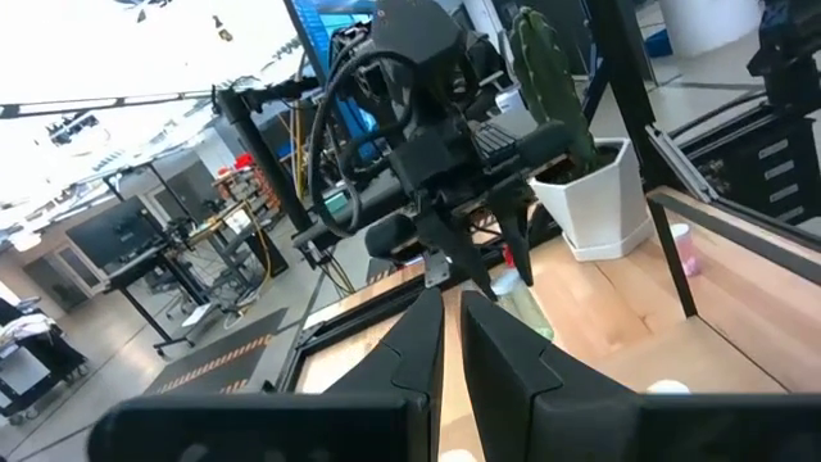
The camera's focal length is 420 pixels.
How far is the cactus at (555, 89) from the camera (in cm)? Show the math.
True size: about 6.1 cm
Opposite edges: (527, 100), (574, 83)
Apparent size = sqrt((574 - 527)^2 + (100 - 83)^2) = 50 px
Distance = focal length * true size / apparent size = 420 * 6.1 / 50 = 51.2 cm
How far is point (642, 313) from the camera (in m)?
0.485
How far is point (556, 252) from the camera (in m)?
0.690
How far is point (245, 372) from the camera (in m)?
2.866
